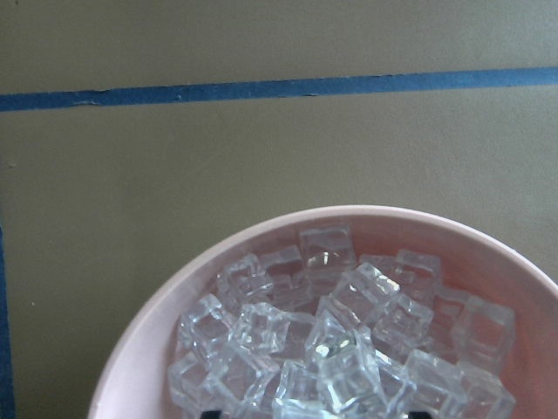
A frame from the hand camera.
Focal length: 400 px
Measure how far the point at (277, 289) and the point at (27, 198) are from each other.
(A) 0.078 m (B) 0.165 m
B
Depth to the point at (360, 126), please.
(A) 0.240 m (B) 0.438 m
A
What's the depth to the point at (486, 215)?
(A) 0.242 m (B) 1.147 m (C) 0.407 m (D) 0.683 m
A
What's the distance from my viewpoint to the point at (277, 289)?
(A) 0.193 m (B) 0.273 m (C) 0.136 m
A
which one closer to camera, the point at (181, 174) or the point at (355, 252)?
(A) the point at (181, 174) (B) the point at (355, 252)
B
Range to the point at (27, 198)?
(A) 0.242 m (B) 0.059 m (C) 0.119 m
A
